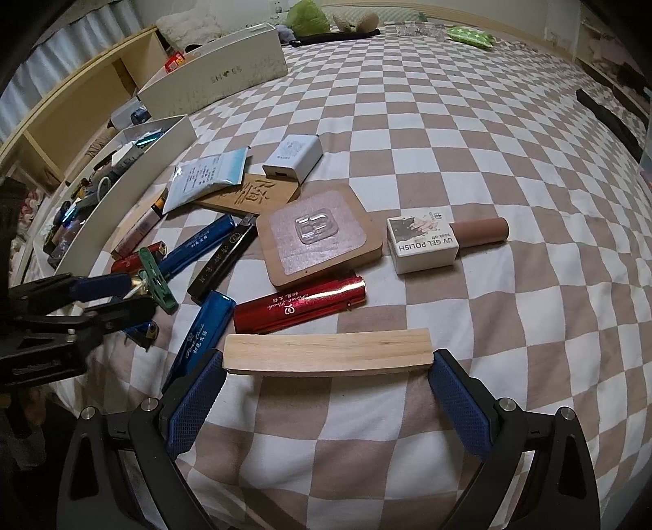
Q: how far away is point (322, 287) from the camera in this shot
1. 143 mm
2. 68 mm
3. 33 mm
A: 1
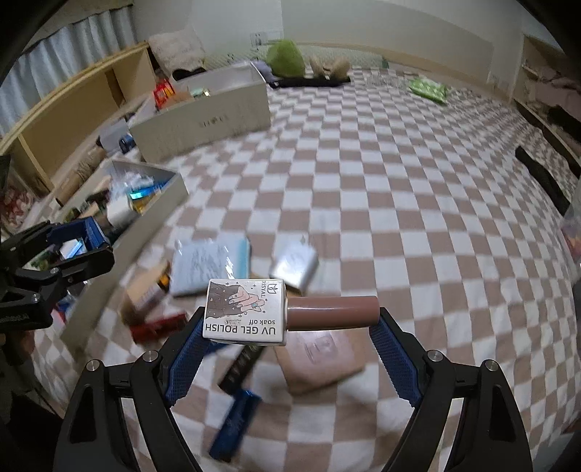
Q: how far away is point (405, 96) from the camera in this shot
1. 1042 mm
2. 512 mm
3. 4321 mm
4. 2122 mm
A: 2
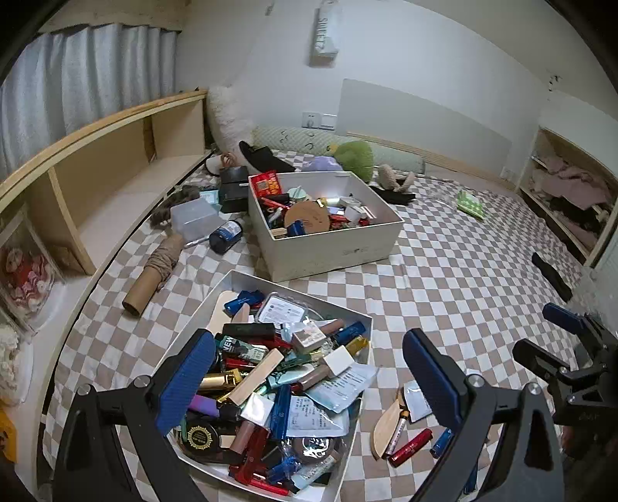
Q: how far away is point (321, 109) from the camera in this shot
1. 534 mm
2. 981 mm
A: 2
